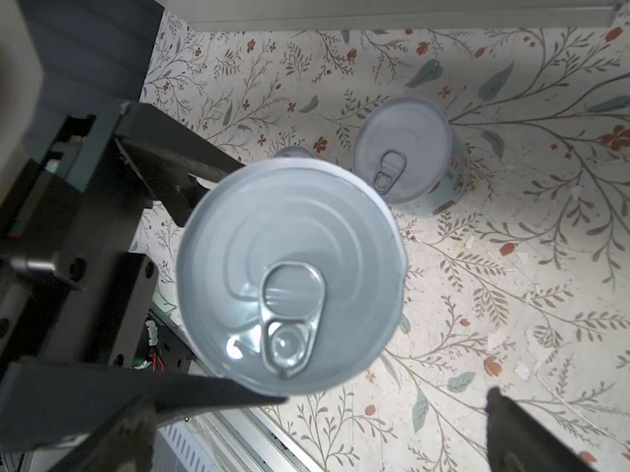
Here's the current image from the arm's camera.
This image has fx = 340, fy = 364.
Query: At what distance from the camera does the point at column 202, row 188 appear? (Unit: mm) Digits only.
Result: 172
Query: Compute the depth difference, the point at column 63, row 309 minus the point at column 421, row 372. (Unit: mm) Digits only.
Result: -152
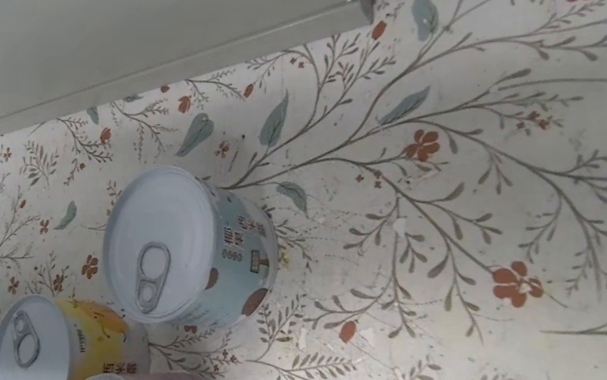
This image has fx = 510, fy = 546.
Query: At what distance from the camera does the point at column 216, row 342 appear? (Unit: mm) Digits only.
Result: 293
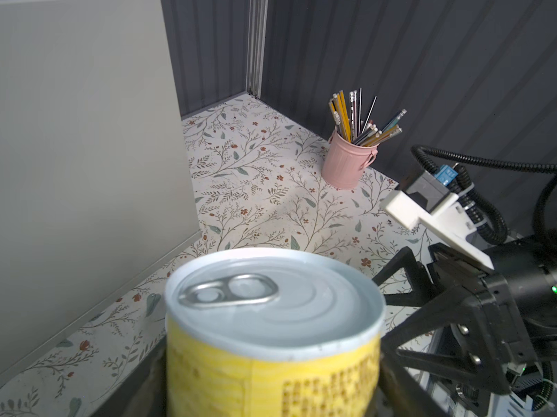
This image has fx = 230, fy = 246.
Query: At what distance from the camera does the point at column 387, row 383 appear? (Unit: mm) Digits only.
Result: 72
